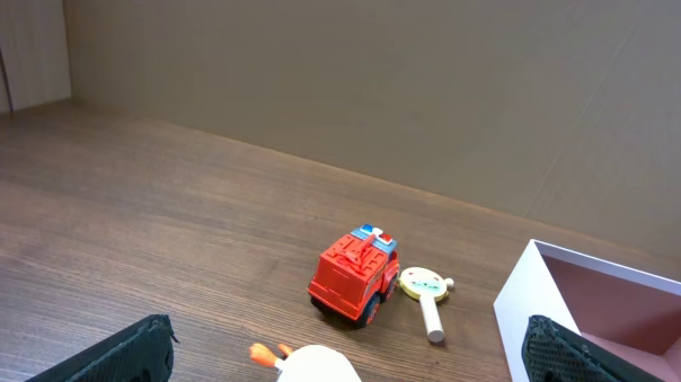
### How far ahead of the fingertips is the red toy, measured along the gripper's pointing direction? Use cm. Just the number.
17.4

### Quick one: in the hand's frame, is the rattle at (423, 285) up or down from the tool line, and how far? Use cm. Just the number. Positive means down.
+17.7

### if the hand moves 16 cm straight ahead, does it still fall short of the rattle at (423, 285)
Yes.

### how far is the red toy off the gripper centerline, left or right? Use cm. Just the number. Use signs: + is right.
+0.6

